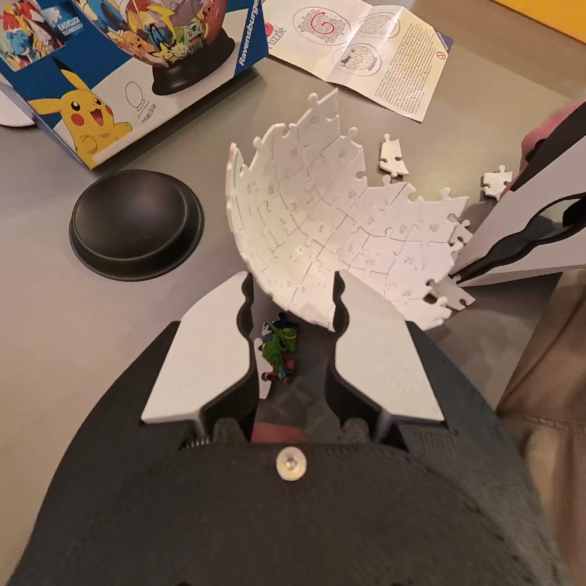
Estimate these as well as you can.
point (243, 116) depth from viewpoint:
22.3 cm
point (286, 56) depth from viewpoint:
24.9 cm
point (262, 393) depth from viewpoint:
15.4 cm
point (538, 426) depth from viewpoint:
19.3 cm
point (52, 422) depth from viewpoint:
14.2 cm
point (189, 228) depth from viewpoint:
17.7 cm
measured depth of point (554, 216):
22.5 cm
